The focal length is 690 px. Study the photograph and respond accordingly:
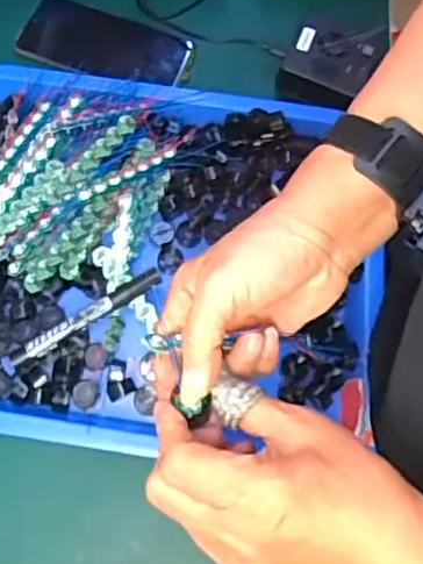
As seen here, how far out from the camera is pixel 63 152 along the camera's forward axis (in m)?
0.546

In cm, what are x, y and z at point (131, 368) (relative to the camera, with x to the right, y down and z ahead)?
(-6.0, 6.2, 53.9)

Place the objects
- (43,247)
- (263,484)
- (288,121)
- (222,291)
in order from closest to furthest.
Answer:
1. (263,484)
2. (222,291)
3. (43,247)
4. (288,121)

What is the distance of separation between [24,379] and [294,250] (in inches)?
10.47

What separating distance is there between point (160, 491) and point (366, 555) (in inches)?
3.60

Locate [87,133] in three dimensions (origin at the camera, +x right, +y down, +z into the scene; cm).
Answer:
(-10.2, -12.2, 55.2)

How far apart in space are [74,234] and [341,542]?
0.310 metres

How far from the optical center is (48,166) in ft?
1.766

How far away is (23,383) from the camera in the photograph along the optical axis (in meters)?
0.528

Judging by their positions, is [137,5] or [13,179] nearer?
[13,179]

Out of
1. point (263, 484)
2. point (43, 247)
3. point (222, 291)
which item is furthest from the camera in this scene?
point (43, 247)

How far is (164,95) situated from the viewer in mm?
591

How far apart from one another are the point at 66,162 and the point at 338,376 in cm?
26.7

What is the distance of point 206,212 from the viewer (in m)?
0.586

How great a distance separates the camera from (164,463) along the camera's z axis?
333 millimetres

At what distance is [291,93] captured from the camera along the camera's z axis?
2.032 feet

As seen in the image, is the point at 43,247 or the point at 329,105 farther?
the point at 329,105

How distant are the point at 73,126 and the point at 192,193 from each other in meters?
0.115

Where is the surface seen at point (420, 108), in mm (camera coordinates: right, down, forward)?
(109, -91, 356)

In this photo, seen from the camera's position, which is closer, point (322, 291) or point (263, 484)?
point (263, 484)

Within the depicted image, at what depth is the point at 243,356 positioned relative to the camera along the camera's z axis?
0.385 m

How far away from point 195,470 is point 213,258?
0.099 m

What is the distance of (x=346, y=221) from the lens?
36.6 cm
